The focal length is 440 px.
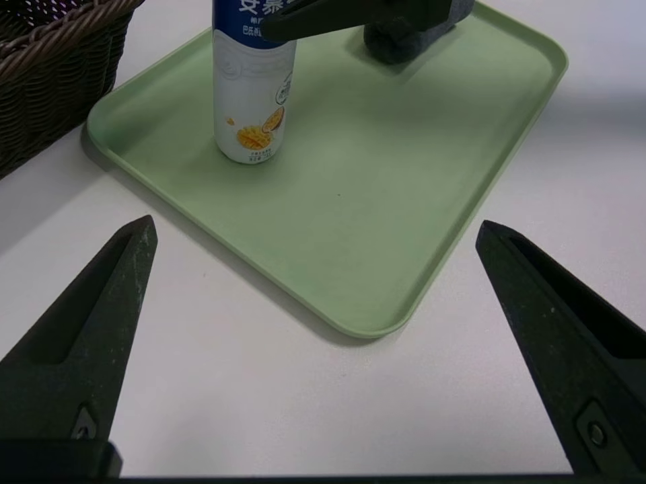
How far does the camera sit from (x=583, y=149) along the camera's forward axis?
39.0cm

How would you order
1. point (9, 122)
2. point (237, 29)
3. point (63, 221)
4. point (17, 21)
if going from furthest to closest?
point (17, 21) → point (63, 221) → point (9, 122) → point (237, 29)

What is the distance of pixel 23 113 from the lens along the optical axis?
0.815ft

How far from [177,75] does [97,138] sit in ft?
0.306

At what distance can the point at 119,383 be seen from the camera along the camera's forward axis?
0.302 ft

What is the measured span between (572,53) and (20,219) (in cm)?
52.0

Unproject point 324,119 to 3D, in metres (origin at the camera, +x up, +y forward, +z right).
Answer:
(0.099, 0.354, 0.000)

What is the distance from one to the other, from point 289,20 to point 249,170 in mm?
129

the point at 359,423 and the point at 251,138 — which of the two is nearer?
the point at 359,423

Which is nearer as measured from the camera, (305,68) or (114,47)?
(114,47)

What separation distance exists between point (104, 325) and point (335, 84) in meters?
0.334

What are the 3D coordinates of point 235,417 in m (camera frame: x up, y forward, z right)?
(-0.096, 0.234, -0.049)

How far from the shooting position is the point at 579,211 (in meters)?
0.353

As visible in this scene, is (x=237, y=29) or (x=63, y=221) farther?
(x=63, y=221)

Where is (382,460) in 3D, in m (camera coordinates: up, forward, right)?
(-0.119, 0.238, 0.032)

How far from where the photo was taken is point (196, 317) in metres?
0.258

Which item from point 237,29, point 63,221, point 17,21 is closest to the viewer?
point 237,29

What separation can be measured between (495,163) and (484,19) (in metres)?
0.195

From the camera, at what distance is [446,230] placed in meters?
0.320

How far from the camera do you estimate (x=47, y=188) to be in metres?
0.282

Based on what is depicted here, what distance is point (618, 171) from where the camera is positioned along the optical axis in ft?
1.261

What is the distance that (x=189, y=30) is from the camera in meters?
0.385

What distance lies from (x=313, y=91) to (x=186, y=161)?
0.128 metres
